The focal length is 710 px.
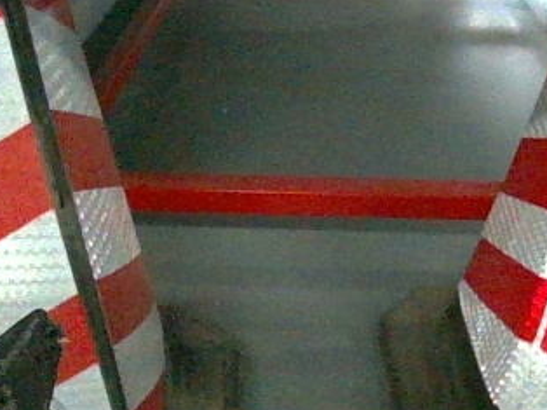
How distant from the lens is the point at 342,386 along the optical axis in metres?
0.83

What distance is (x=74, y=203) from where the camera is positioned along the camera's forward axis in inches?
18.99

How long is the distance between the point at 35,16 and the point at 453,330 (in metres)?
0.59

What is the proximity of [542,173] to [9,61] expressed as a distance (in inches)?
17.54

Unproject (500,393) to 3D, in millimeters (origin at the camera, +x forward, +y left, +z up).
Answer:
(664, -215, -178)

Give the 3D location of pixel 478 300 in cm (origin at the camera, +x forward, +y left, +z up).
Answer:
(74.3, -21.7, -10.2)

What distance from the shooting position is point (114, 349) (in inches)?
21.49

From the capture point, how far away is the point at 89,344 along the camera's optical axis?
52.9 centimetres

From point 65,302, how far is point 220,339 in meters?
0.33

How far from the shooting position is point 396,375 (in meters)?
0.81

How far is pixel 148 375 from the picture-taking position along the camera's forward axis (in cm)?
63.2

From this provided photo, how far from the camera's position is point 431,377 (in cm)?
80.0

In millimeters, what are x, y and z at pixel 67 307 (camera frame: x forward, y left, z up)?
(509, 146, -73)

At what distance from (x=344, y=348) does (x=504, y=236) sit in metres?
0.27

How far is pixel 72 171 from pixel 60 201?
0.075ft

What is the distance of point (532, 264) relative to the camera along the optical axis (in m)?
0.62

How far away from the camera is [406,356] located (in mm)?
827

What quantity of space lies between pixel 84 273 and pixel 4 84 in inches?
5.66
